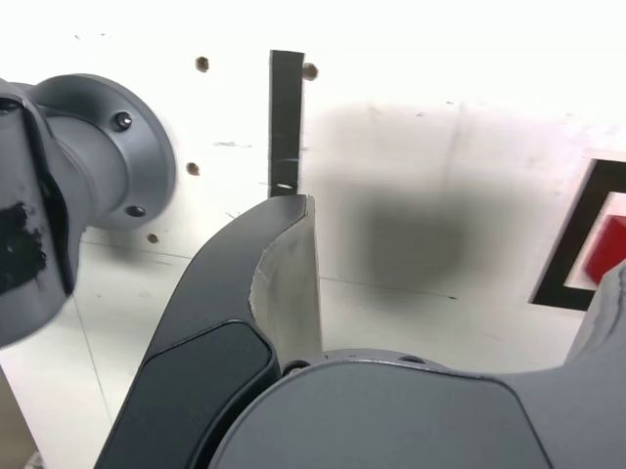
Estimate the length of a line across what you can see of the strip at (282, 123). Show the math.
True span ≈ 2.0 cm
Endpoints: (269, 123), (301, 124)
Span in pixels = √((301 − 269)² + (124 − 123)²) = 32 px
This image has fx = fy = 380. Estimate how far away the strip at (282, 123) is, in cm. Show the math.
Depth = focal length × true span / span in pixels = 380 × 2.0 / 32 = 23.8 cm
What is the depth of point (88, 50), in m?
0.23
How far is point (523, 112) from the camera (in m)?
0.21
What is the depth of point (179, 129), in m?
0.24
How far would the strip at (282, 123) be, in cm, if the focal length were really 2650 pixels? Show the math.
Depth = focal length × true span / span in pixels = 2650 × 2.0 / 32 = 165.6 cm
